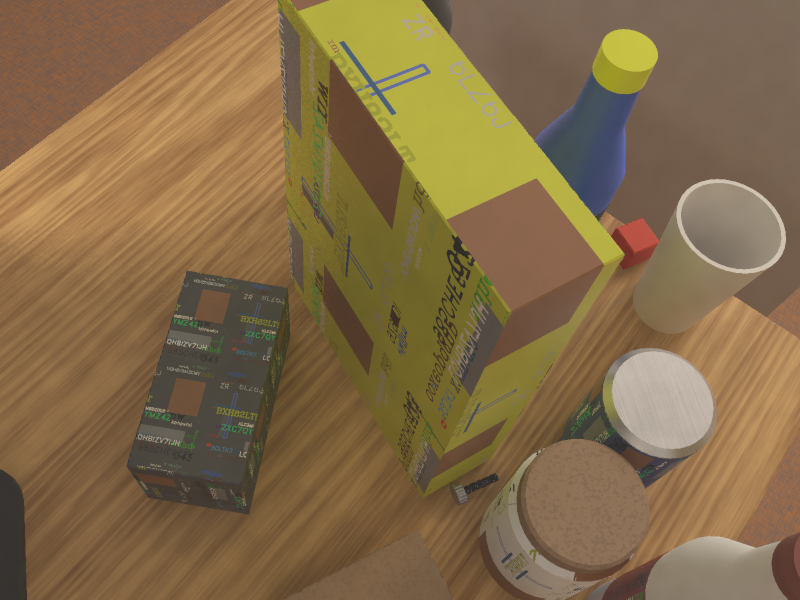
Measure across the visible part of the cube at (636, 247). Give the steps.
Actual size ≈ 3.0 cm
Edge pixels: (627, 224), (642, 260)
Apparent size = sqrt((642 - 627)^2 + (260 - 224)^2) = 39 px
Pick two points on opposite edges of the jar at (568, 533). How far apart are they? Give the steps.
Actual size ≈ 7.3 cm
Edge pixels: (529, 457), (594, 583)
Apparent size = sqrt((594 - 529)^2 + (583 - 457)^2) = 142 px
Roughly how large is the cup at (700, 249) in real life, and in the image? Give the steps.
Actual size ≈ 12.0 cm
Edge pixels: (633, 300), (766, 199)
Apparent size = sqrt((766 - 633)^2 + (300 - 199)^2) = 167 px
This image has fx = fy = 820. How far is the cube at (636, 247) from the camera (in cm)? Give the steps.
Depth = focal length * actual size / apparent size = 820 * 3.0 / 39 = 63.1 cm
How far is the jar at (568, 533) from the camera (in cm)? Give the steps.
Depth = focal length * actual size / apparent size = 820 * 7.3 / 142 = 42.2 cm
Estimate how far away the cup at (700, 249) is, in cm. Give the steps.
Depth = focal length * actual size / apparent size = 820 * 12.0 / 167 = 58.9 cm
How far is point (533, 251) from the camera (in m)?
0.315
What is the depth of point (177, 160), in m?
0.648
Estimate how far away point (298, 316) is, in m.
0.595
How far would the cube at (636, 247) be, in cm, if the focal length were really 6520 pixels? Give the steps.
Depth = focal length * actual size / apparent size = 6520 * 3.0 / 39 = 501.5 cm
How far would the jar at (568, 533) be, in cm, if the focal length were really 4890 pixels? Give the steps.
Depth = focal length * actual size / apparent size = 4890 * 7.3 / 142 = 251.4 cm
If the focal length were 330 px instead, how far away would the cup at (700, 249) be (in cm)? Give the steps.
Depth = focal length * actual size / apparent size = 330 * 12.0 / 167 = 23.7 cm
